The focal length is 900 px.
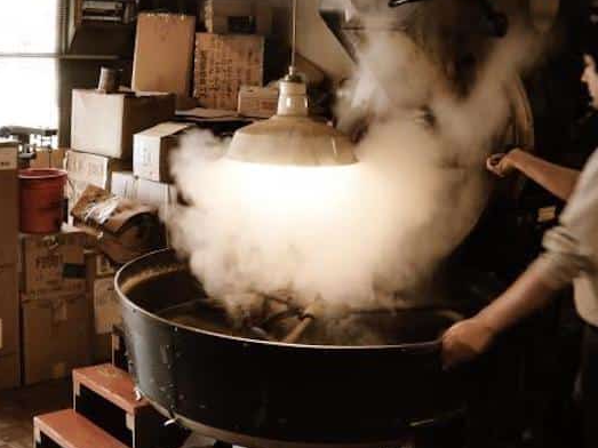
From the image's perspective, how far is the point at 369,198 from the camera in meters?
3.48

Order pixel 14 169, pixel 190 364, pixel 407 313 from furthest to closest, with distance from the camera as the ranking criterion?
1. pixel 14 169
2. pixel 407 313
3. pixel 190 364

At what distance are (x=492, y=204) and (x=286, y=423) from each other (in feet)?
5.01

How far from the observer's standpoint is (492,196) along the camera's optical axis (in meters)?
3.59

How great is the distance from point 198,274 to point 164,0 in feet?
13.4

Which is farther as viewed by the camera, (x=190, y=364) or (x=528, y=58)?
(x=528, y=58)

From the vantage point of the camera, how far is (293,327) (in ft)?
10.2

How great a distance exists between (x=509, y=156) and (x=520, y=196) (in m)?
0.79

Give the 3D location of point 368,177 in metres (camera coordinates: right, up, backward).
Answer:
(0.26, 0.18, -3.49)

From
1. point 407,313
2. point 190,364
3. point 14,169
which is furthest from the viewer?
point 14,169

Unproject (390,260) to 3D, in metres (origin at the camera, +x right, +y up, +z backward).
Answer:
(0.34, -0.13, -3.40)

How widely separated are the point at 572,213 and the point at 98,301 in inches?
110

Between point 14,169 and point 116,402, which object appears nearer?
point 116,402

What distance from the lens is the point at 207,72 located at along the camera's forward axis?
238 inches

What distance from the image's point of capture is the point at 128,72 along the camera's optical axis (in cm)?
692

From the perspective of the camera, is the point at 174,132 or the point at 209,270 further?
the point at 174,132

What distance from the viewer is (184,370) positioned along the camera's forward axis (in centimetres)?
261

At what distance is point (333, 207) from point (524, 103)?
0.80 m

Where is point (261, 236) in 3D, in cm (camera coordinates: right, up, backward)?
(-15, -5, -353)

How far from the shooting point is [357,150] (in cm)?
351

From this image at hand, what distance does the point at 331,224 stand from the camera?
3.43 metres

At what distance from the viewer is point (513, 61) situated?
3656 millimetres

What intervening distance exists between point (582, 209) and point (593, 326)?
1.20 feet
